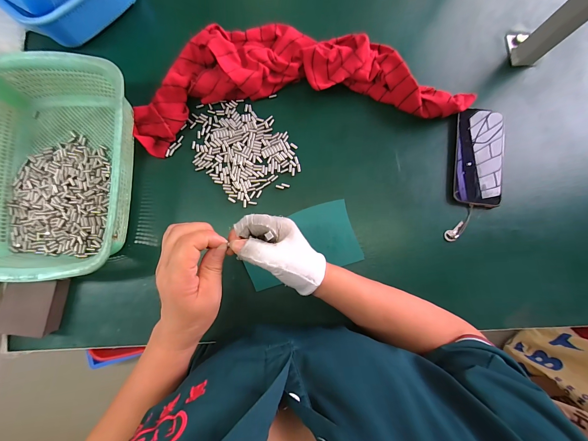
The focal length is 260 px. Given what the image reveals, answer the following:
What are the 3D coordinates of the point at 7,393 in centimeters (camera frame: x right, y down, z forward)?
(-122.0, 73.8, 111.5)

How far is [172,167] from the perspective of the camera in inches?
16.66

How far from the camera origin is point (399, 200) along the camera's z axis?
0.418 metres

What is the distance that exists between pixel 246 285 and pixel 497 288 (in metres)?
0.384

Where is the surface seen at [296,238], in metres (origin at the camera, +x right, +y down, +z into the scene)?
(0.003, 0.020, 0.294)

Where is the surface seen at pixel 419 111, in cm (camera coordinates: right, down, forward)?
(19.7, -17.2, 41.4)

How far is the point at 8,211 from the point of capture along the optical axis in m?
0.391

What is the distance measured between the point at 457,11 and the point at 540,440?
606 millimetres

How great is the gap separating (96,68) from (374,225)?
0.458 m

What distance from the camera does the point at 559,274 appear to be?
1.282 feet

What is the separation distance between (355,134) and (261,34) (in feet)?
0.740

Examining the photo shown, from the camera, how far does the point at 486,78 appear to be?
46.9cm

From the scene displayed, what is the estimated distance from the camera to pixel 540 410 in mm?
216

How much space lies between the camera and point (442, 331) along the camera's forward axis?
31.3 centimetres

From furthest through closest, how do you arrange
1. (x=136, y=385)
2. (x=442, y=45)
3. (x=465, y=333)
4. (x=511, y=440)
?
(x=442, y=45) > (x=465, y=333) > (x=136, y=385) > (x=511, y=440)

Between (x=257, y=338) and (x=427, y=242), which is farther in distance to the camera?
(x=427, y=242)

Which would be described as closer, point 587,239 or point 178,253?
point 178,253

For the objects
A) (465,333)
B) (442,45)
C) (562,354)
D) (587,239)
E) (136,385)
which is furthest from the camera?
(562,354)

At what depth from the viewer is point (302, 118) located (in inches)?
17.20

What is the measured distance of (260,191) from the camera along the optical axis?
0.418 metres

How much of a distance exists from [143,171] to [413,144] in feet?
1.436

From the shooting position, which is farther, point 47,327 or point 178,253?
point 47,327

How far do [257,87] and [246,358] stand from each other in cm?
38.0
